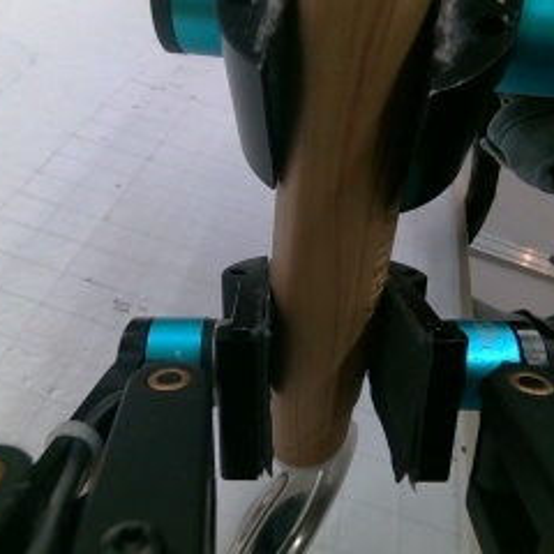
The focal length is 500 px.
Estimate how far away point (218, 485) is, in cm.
18.4
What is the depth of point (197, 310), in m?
0.234
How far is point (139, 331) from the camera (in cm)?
8.5
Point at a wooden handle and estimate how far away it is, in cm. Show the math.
Location: (335, 215)
Endpoints: (276, 224), (393, 236)
Span in pixels = sqrt((393 - 276)^2 + (236 - 224)^2) = 118 px
Physical span ≈ 1.9 cm
Depth = focal length * physical span / span in pixels = 500 * 1.9 / 118 = 8.1 cm
